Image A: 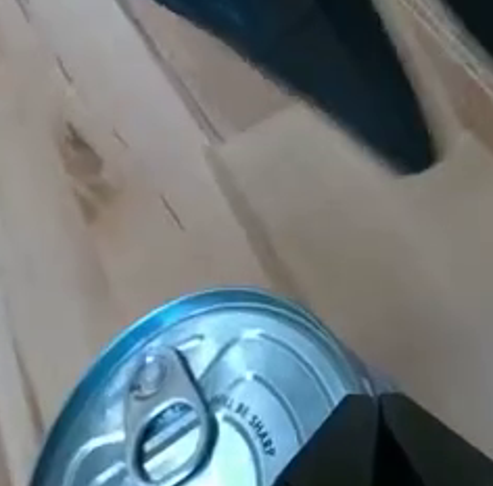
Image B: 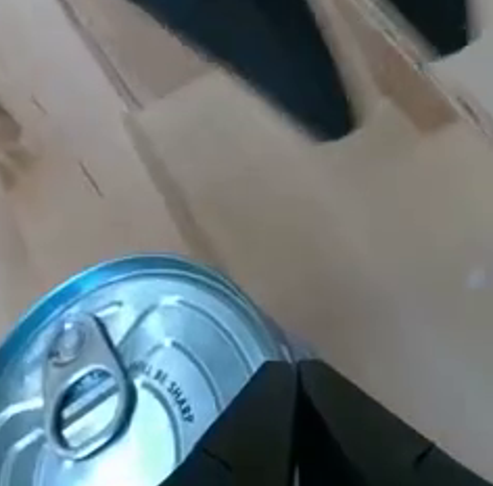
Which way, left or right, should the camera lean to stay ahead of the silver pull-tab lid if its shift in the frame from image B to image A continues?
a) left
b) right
b
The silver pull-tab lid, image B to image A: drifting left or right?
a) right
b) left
a
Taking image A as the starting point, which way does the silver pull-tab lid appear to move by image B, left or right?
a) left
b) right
a
